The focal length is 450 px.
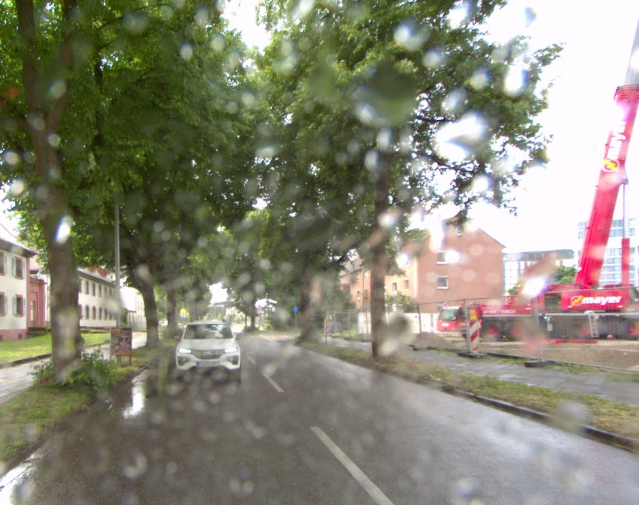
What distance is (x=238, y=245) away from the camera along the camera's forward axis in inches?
2122

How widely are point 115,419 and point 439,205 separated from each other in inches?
503

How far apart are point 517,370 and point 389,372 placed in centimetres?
350

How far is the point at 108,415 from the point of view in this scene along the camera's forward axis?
7.13m

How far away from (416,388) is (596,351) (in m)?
21.5

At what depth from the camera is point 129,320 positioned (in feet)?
232

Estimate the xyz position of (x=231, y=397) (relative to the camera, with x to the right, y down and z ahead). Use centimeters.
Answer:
(-183, 297, 871)

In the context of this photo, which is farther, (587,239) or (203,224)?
(587,239)

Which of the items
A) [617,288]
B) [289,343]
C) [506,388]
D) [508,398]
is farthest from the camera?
[617,288]

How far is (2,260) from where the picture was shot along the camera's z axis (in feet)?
91.8

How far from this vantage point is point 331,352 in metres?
19.5

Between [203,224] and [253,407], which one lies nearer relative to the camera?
[253,407]

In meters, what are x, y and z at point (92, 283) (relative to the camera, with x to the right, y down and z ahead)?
(-27.99, 3.45, 50.22)

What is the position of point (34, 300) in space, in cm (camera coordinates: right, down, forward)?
(-2462, 380, 3387)

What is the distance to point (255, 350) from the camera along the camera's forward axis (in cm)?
2126

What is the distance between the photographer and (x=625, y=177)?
37.2 m

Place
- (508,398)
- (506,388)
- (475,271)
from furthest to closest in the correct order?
(475,271)
(506,388)
(508,398)

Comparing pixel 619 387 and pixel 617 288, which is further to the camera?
pixel 617 288

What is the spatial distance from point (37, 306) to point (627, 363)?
4047 centimetres

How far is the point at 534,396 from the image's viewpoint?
30.3 feet

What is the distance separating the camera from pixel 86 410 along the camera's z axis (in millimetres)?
6752

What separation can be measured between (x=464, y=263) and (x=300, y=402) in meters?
47.9

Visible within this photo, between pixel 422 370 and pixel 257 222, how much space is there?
1963 inches
